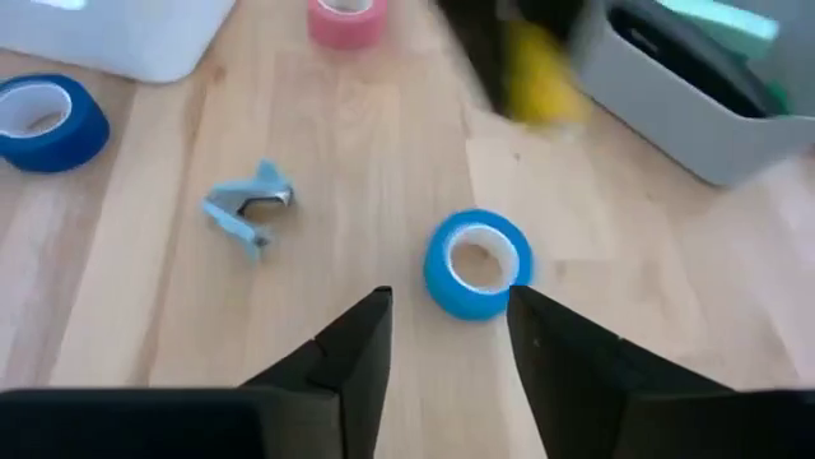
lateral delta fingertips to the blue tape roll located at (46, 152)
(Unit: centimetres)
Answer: Just about 22.5 centimetres to the left.
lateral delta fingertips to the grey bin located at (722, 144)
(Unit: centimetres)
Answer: Just about 20.6 centimetres to the right.
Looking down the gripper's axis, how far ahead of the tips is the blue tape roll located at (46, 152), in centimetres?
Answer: Roughly 14.6 centimetres.
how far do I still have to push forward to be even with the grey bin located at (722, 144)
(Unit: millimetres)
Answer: Around 190 millimetres to go.
